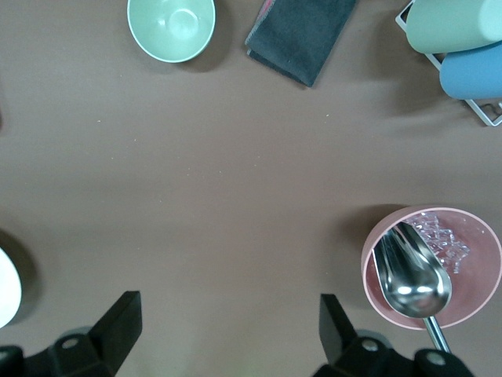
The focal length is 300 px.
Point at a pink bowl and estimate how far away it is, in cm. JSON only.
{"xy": [476, 282], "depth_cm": 46.8}
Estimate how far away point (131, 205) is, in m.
0.532
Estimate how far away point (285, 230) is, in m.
0.529
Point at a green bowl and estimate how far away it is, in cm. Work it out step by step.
Location: (173, 31)
Edge pixels: (131, 31), (212, 31)
Span in pixels = 212 - 131 = 81 px
Real span ~ 11.2 cm
Distance = focal length * real span / span in pixels = 300 * 11.2 / 81 = 41.5 cm
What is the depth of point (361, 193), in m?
0.507
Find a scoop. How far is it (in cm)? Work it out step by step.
Location: (416, 283)
Edge pixels: (395, 309), (445, 270)
Span in pixels = sqrt((445 - 395)**2 + (309 - 270)**2) = 63 px
Real span ~ 9.3 cm
Distance = focal length * real span / span in pixels = 300 * 9.3 / 63 = 44.3 cm
